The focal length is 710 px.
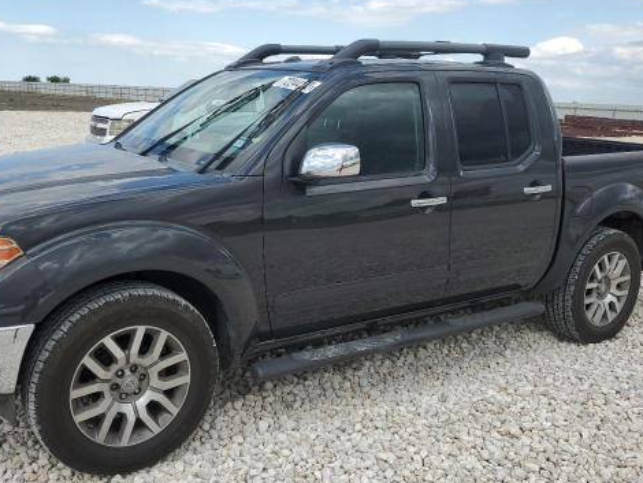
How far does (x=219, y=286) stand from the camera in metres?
3.36

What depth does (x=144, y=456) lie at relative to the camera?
3.28m

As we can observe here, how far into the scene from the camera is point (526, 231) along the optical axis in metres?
4.55

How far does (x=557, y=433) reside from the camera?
12.8ft

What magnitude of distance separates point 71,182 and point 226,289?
2.95 ft

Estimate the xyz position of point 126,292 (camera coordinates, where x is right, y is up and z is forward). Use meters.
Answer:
(-0.85, -0.22, 3.09)

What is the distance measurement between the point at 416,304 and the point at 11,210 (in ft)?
7.48

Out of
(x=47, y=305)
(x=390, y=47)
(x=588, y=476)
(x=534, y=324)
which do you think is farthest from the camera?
(x=534, y=324)

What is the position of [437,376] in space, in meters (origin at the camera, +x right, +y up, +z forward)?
(0.72, -0.84, 4.48)

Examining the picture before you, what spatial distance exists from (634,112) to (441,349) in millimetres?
40517

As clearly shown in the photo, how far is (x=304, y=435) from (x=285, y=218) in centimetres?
114

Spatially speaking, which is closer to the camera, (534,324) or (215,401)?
(215,401)

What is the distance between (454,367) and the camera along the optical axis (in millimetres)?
4636

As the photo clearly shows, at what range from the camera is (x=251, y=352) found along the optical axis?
362 cm

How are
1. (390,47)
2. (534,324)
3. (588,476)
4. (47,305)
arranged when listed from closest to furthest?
(47,305)
(588,476)
(390,47)
(534,324)

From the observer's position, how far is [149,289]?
3.18 meters

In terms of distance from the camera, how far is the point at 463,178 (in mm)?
4162

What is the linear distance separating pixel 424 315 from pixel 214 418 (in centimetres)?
138

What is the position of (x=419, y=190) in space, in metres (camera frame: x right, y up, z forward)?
(0.54, 0.28, 3.96)

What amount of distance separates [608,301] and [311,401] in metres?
2.42

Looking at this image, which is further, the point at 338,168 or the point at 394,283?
the point at 394,283

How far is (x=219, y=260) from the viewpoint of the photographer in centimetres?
333

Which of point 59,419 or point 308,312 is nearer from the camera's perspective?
point 59,419
